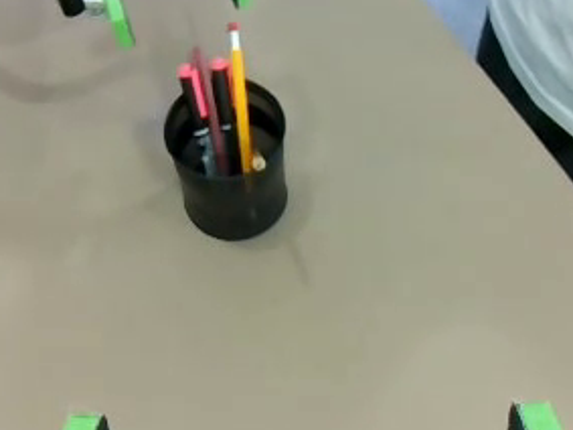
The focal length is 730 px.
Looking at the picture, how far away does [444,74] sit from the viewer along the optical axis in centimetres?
63.0

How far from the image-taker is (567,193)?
57.5cm

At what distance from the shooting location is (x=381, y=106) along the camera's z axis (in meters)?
0.615

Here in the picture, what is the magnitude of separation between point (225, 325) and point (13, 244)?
18.6 cm

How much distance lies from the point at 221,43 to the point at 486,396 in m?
0.377

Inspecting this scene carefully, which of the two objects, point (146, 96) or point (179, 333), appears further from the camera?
point (146, 96)

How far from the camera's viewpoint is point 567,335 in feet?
1.709

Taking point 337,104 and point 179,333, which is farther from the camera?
point 337,104

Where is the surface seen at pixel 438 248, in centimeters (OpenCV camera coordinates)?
(11.6, 2.6, 55.6)

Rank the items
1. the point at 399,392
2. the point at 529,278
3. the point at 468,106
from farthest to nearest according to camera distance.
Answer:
the point at 468,106
the point at 529,278
the point at 399,392

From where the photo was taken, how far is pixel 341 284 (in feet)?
1.787

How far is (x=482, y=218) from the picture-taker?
1.859ft

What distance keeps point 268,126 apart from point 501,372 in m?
0.245

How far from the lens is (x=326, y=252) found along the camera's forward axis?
556 mm

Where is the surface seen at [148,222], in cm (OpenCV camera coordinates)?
(-10.8, 0.6, 57.0)

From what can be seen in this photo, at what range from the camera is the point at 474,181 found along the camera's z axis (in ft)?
1.908

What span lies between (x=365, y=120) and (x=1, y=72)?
1.106 ft

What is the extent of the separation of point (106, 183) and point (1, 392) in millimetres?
187

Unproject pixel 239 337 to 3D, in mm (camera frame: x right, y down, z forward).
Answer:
(-34, 88, 527)

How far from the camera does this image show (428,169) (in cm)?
58.7

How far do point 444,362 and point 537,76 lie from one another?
37.5 cm

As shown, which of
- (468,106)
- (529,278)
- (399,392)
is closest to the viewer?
(399,392)

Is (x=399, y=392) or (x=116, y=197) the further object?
(x=116, y=197)
